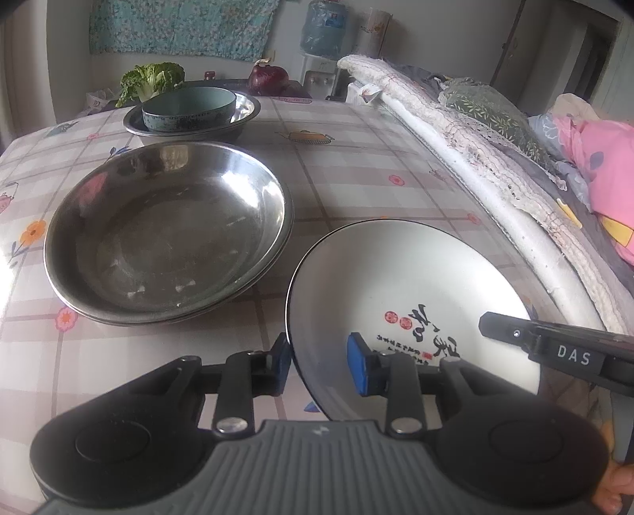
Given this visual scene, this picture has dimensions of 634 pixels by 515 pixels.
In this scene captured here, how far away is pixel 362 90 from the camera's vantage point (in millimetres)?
635

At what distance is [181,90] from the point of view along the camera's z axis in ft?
0.990

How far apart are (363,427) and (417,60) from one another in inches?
97.49

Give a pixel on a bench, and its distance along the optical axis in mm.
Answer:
(357, 166), 342 mm

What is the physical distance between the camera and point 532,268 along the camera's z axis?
0.997 feet

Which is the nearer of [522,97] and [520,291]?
[520,291]

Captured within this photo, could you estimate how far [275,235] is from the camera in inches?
7.63

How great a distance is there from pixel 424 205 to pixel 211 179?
0.754 feet

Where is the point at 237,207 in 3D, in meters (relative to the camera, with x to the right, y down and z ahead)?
(-0.070, -0.053, 0.242)

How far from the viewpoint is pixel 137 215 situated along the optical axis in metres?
0.220

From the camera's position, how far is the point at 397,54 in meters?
1.705

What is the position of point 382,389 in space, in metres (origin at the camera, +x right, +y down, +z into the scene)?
(0.023, 0.043, 0.098)

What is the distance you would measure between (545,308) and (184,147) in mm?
405

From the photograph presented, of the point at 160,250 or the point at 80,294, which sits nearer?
the point at 80,294

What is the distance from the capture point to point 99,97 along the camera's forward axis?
1196mm

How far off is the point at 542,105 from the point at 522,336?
372.3 centimetres

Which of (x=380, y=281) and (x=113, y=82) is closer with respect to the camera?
(x=380, y=281)

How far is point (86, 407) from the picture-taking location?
0.053 metres
